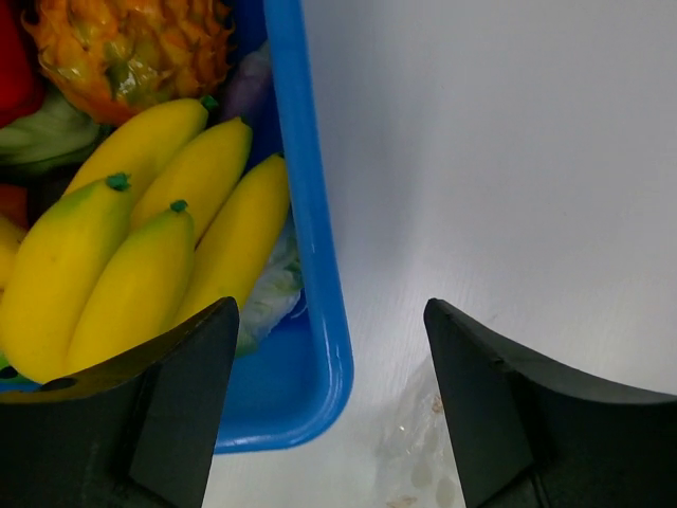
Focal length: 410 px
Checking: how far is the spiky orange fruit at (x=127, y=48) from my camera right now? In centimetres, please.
20.4

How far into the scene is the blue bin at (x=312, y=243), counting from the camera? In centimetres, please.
19.4

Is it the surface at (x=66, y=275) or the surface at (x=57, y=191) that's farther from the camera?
surface at (x=57, y=191)

